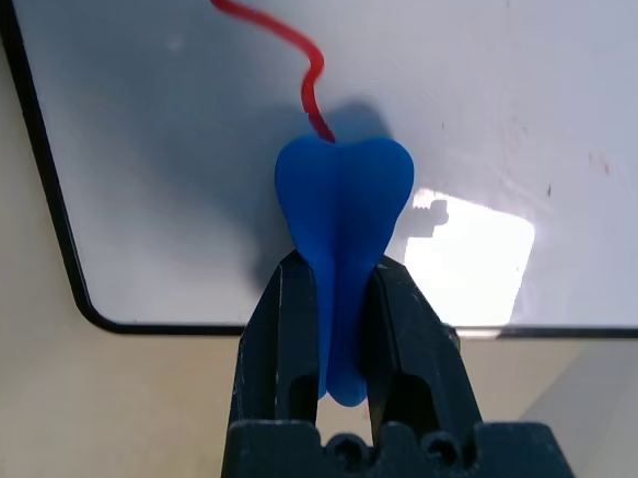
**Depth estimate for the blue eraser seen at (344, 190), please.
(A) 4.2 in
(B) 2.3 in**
A

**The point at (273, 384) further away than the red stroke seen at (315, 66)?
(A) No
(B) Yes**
A

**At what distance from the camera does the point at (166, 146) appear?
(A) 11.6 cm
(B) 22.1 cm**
A

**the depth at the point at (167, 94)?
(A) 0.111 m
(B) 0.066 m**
A

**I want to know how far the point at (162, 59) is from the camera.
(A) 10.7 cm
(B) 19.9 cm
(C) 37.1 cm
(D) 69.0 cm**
A

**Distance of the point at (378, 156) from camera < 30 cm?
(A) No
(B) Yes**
B

